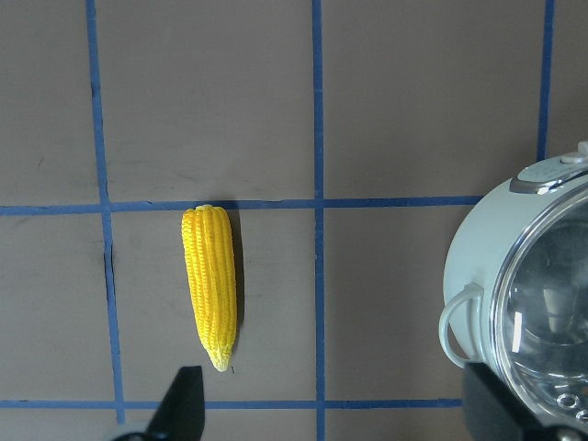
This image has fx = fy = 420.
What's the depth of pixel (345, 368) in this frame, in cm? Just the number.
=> 49.4
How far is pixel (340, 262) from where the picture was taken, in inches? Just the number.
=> 18.8
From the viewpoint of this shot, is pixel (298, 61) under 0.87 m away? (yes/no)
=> yes
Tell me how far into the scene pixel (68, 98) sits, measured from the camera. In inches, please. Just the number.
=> 18.2
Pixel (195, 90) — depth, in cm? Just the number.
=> 45.8
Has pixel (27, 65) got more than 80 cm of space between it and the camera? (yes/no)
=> no
